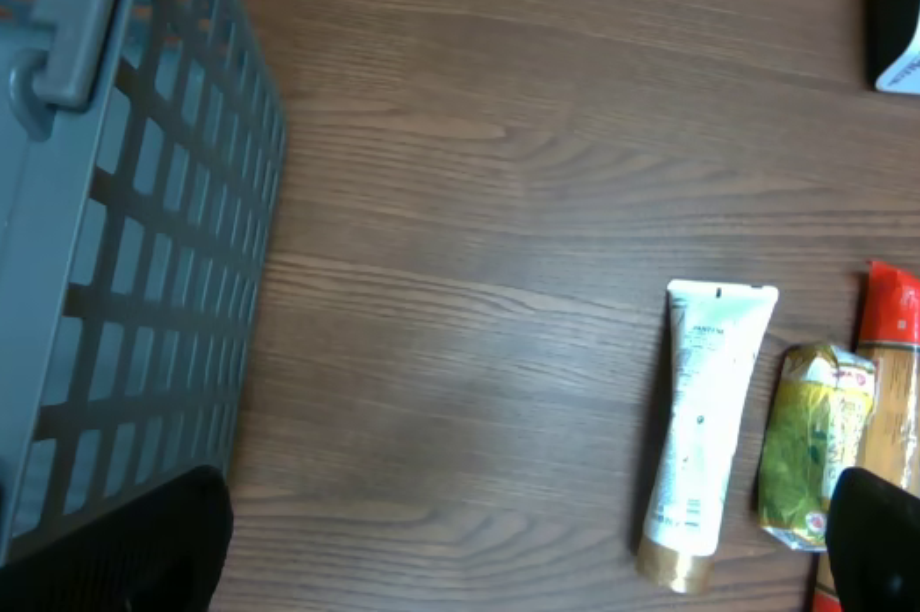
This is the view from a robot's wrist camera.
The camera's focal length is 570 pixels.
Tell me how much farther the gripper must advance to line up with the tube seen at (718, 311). 282 millimetres
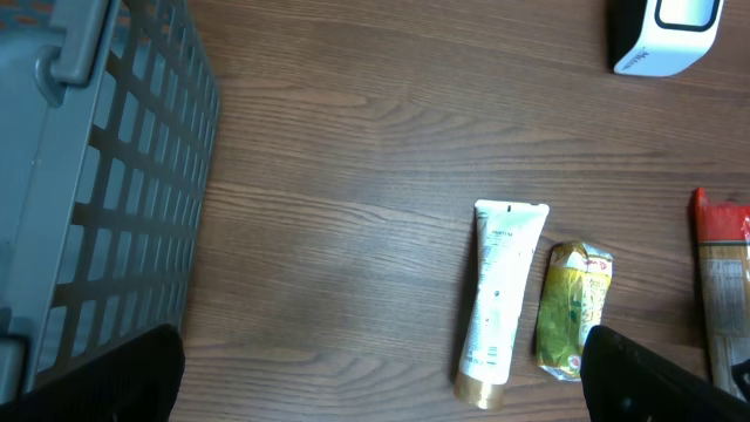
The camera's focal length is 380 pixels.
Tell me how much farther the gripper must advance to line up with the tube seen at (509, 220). 285 millimetres
